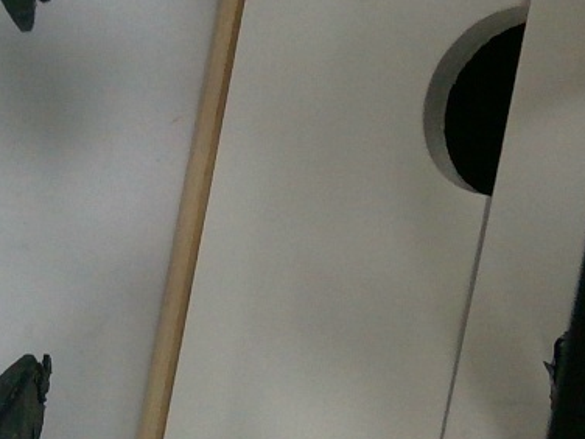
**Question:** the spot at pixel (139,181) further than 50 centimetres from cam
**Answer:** no

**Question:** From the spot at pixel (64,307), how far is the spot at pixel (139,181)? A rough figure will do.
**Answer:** 5 centimetres

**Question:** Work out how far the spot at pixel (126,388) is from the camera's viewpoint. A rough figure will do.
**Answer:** 21 centimetres

